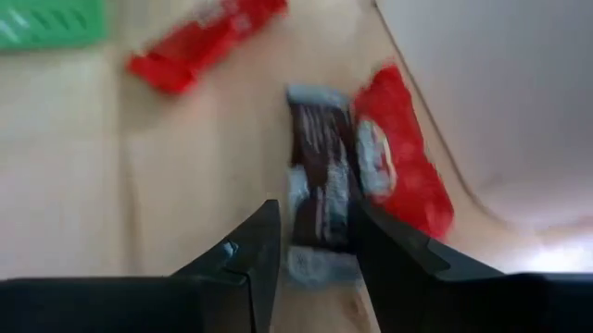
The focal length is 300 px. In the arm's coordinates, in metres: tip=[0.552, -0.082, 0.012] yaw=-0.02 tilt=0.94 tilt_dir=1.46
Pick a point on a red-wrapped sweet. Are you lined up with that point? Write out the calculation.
Red-wrapped sweet: pixel (399, 158)
Where the gripper would land if lowered straight down: (323, 214)
Error right in the image ≈ 0.029 m
Error up in the image ≈ 0.022 m
Image right, in the arm's axes = (cos(yaw), sin(yaw)) = (cos(-0.02), sin(-0.02)) = (1.000, -0.020)
Image up, in the arm's axes = (-sin(yaw), cos(yaw)) = (0.020, 1.000)
Move = error right × image right + error up × image up = 0.029 × (1.000, -0.020) + 0.022 × (0.020, 1.000) = (0.029, 0.021) m
New position = tip + move = (0.552, -0.082) + (0.029, 0.021) = (0.581, -0.061) m
Distance to move = √(0.029² + 0.021²) = 0.036 m
Lined up (within 0.02 m)? 0.036 ≥ 0.02, so no
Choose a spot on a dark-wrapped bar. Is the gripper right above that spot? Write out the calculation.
Dark-wrapped bar: pixel (319, 185)
Where the gripper would land if lowered straight down: (323, 214)
Error right in the image ≈ -0.002 m
Error up in the image ≈ 0.010 m
Image right, in the arm's axes = (cos(yaw), sin(yaw)) = (cos(-0.02), sin(-0.02)) = (1.000, -0.020)
Image up, in the arm's axes = (-sin(yaw), cos(yaw)) = (0.020, 1.000)
Move = error right × image right + error up × image up = -0.002 × (1.000, -0.020) + 0.010 × (0.020, 1.000) = (-0.002, 0.010) m
New position = tip + move = (0.552, -0.082) + (-0.002, 0.010) = (0.550, -0.072) m
Distance to move = √((-0.002)² + 0.010²) = 0.010 m
Lined up (within 0.02 m)? 0.010 < 0.02, so yes
